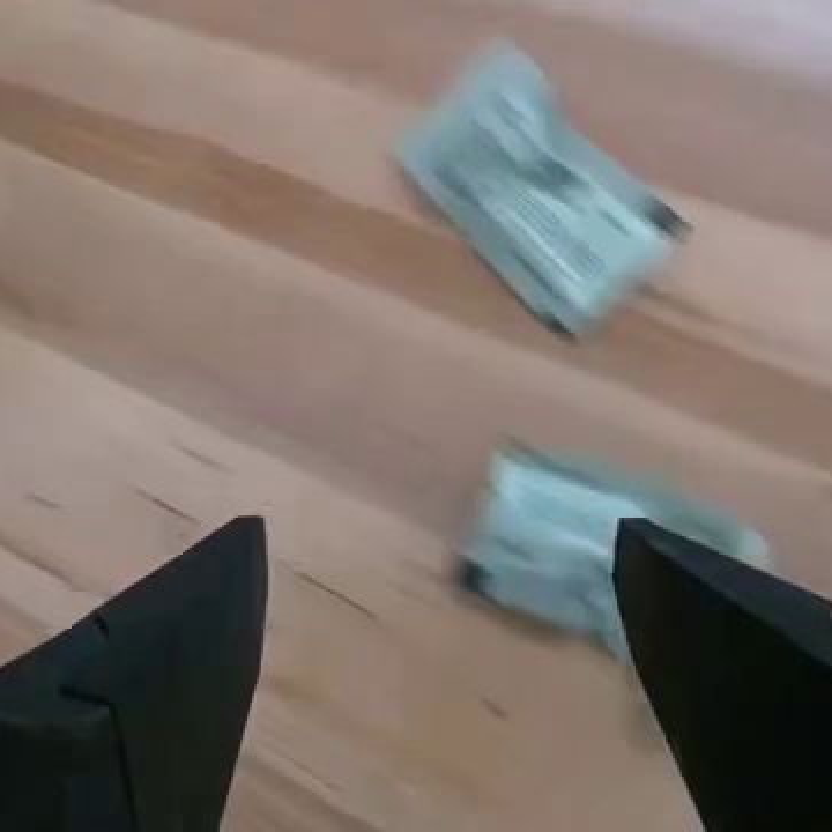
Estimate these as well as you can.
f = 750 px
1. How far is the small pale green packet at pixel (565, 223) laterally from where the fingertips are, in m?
0.029 m right
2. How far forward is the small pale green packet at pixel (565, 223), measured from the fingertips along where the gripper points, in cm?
7.0 cm
